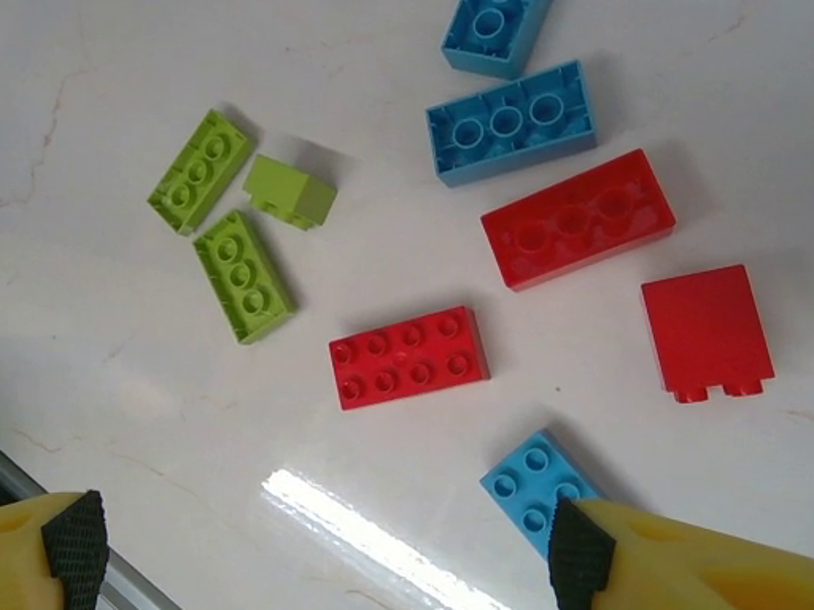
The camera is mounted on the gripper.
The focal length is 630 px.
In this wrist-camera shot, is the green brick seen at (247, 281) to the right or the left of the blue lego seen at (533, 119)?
left
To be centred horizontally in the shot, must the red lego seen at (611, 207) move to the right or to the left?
left
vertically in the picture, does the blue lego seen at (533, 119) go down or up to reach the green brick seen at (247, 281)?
down
